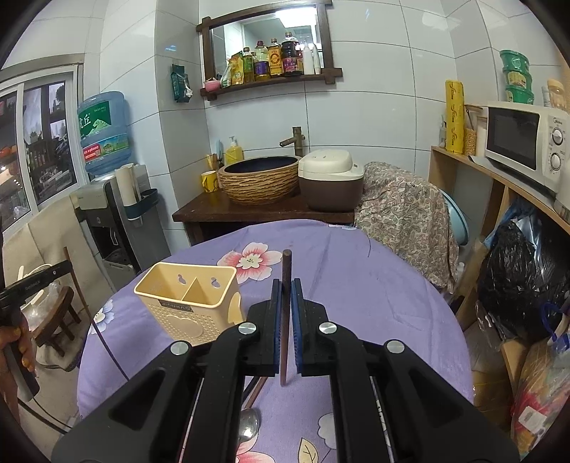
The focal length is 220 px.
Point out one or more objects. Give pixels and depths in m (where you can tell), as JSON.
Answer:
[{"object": "spoon", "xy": [248, 427]}, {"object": "rice cooker", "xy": [330, 183], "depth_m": 0.687}, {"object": "utensil holder", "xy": [189, 303], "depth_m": 0.223}, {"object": "microwave", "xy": [524, 142]}]

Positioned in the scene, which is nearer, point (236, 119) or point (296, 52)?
point (296, 52)

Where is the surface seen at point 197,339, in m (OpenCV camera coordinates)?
(-0.129, 0.162, 0.275)

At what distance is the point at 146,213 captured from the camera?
3.064 feet

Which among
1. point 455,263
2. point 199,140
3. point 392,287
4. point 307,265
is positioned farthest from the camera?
point 199,140

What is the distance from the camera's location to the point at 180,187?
0.983m

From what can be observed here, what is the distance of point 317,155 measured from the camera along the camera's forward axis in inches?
29.98

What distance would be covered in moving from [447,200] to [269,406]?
1020mm

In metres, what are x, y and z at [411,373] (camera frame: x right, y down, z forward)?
(0.040, 0.046, 0.050)

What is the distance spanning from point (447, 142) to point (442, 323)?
915mm

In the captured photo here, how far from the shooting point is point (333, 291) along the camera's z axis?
0.421 meters

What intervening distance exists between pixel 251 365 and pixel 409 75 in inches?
51.22

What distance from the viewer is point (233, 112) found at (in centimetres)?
108.5

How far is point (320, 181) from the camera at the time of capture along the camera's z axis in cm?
69.1

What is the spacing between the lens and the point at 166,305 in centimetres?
23.6

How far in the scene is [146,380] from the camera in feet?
0.146

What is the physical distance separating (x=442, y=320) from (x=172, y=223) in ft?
3.804

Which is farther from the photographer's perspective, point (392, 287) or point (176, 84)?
point (176, 84)
